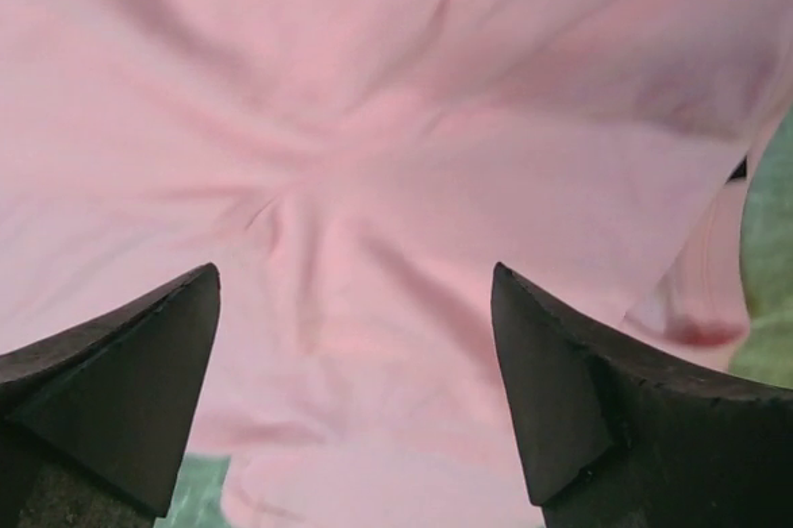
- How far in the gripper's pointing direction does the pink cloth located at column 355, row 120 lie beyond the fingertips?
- roughly 0.097 meters
